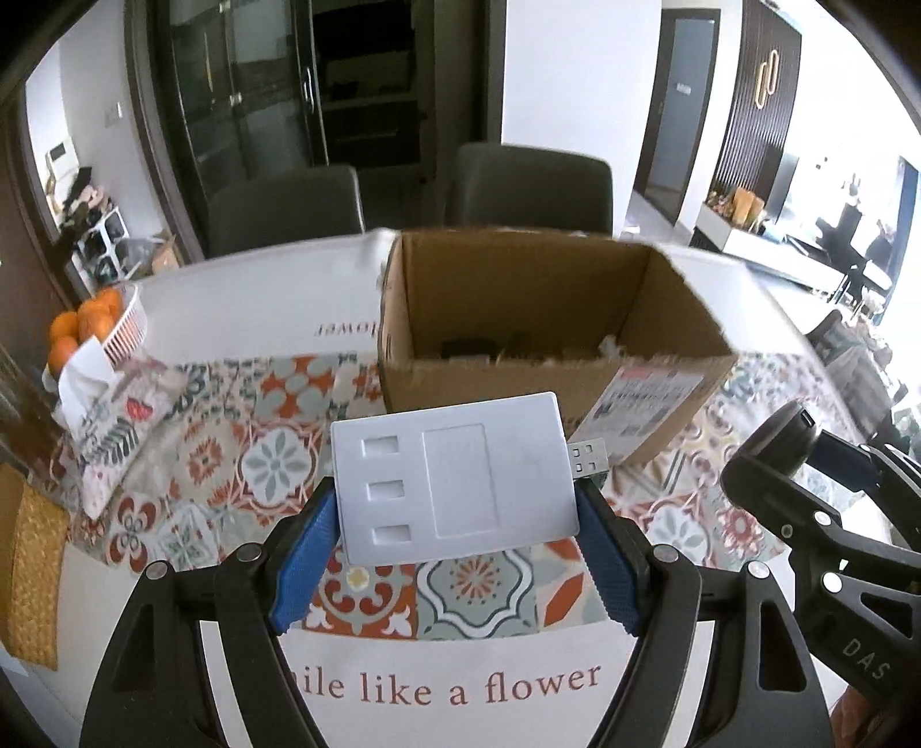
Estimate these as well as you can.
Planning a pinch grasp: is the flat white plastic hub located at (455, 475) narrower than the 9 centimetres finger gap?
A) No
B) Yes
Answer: B)
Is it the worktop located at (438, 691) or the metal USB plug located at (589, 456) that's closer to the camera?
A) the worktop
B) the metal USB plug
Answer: B)
